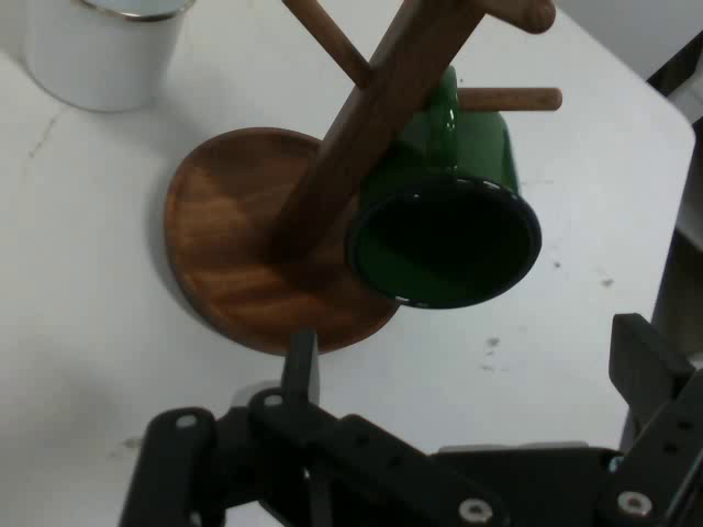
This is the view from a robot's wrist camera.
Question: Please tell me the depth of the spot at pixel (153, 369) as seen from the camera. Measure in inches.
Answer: around 13.0 inches

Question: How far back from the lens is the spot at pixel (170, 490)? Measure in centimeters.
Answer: around 10.8 centimeters

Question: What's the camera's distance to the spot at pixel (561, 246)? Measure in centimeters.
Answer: around 52.5 centimeters

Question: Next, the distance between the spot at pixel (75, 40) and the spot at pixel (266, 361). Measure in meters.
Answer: around 0.193 meters

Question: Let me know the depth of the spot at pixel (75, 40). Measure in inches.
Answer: around 13.5 inches

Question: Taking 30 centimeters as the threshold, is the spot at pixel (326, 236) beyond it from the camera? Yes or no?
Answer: yes

